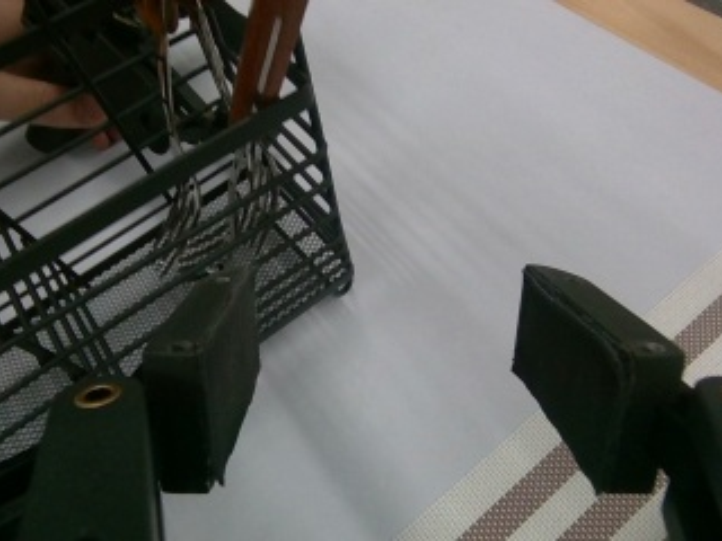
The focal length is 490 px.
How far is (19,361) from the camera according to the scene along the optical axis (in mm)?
231

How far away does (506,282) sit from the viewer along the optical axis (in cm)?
23.4

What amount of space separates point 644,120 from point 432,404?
0.20 metres

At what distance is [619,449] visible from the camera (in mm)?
73

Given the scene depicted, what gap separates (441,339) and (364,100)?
0.16m

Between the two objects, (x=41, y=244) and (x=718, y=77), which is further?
(x=718, y=77)

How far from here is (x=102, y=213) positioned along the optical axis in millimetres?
110

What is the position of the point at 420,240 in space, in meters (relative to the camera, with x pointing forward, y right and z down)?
(0.249, 0.030, -0.015)

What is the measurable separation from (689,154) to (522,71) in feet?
0.34

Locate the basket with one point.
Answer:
[75, 280]

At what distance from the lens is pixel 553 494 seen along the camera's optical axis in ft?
0.62

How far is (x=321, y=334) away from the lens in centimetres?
22.8

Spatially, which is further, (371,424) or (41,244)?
(371,424)

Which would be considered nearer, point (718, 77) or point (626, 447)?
point (626, 447)

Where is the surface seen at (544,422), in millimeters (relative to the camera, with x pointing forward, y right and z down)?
(202, 75, 62)

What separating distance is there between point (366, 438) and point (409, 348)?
44mm

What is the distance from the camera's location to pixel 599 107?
0.931 ft

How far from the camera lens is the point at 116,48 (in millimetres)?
220
